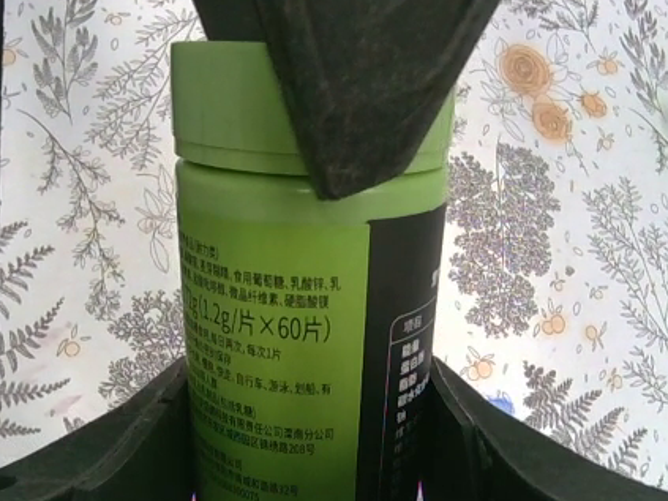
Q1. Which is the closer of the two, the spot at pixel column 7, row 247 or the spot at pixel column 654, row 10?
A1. spot at pixel column 7, row 247

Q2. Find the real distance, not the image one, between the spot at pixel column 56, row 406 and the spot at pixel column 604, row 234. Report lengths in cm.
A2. 35.0

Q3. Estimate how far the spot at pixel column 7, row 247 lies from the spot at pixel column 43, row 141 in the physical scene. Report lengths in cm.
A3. 6.4

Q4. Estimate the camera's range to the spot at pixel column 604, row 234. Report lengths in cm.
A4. 41.6

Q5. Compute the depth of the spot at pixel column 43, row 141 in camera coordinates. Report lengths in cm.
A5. 34.5

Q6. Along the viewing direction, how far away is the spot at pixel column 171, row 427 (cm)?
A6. 11.0

